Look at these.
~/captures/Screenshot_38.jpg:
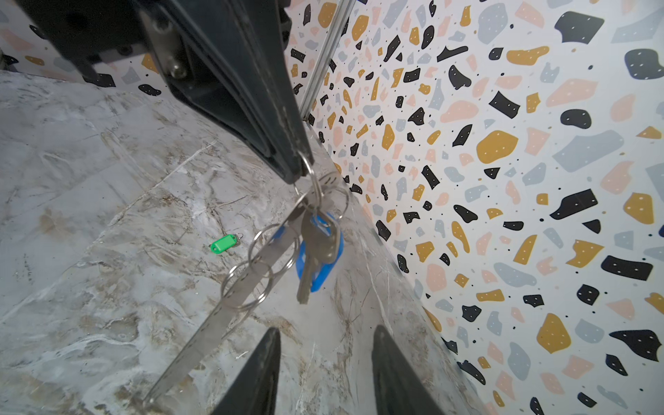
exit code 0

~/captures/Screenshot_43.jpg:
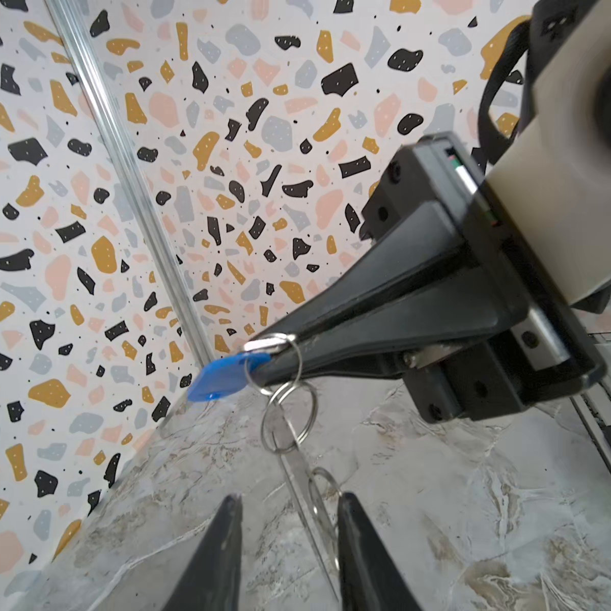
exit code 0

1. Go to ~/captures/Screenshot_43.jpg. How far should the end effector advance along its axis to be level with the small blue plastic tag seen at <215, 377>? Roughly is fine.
0.03 metres
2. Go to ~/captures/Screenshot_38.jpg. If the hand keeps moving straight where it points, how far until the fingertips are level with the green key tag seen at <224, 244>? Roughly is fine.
0.29 metres
